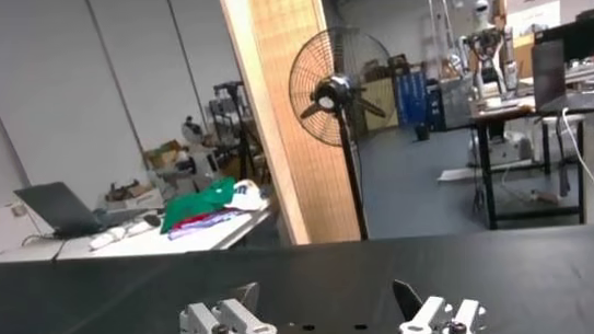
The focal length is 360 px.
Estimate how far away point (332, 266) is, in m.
0.69
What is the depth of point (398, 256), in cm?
66.1
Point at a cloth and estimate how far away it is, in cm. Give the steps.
Position in the image: (189, 205)
Edge pixels: (165, 217), (232, 189)
Apparent size = √((232 − 165)² + (217 − 189)²) = 73 px
Real size ≈ 25.9 cm
Distance = focal length × real size ÷ apparent size = 360 × 25.9 ÷ 73 = 127.7 cm
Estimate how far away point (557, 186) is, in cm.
277.0
